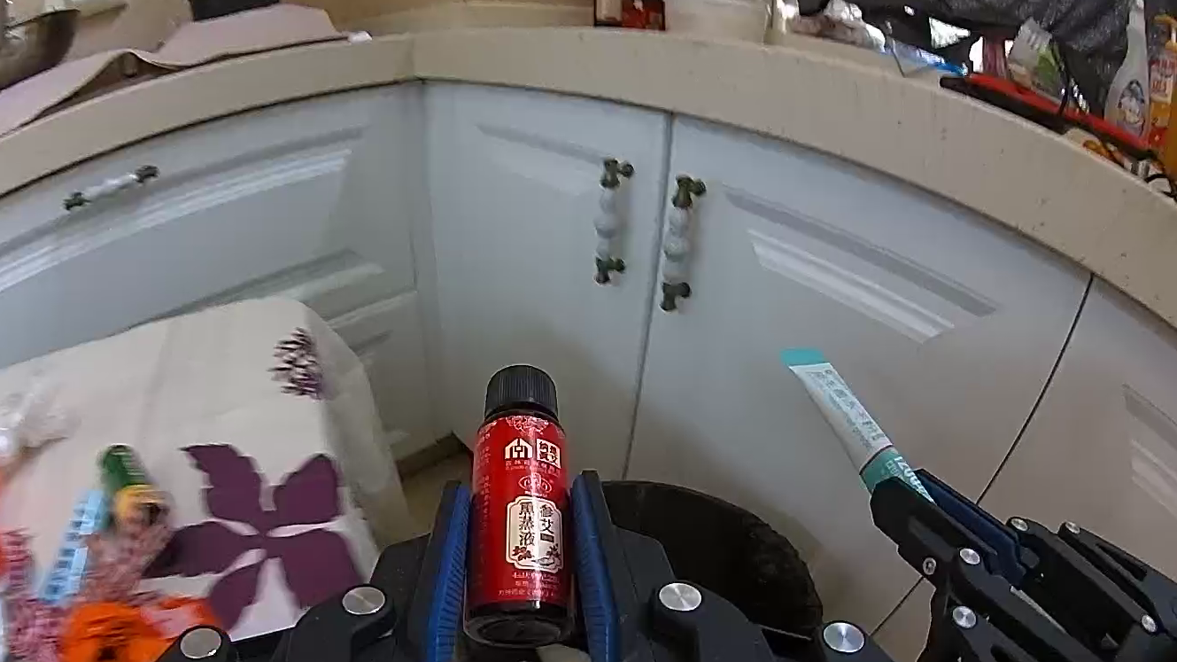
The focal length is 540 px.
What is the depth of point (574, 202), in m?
0.52
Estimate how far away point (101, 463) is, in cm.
19.4
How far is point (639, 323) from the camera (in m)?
0.51
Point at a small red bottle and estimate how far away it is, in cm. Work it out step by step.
Location: (519, 551)
Edges: (472, 506), (566, 506)
Span in pixels = 566 - 472 = 94 px
Real span ~ 1.9 cm
Distance = focal length * real span / span in pixels = 540 * 1.9 / 94 = 10.9 cm
